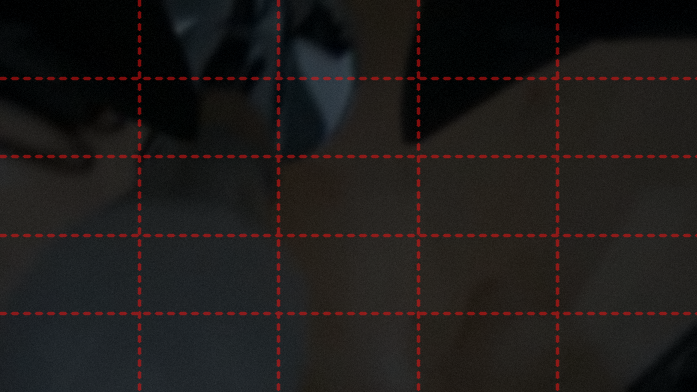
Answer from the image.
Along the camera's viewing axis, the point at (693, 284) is 322 mm out.
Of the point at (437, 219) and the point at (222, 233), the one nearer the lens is the point at (222, 233).
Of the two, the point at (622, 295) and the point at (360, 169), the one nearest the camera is the point at (360, 169).
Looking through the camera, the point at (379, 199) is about 241 mm away.
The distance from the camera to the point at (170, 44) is 91 mm.
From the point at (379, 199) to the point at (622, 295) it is 222 mm.
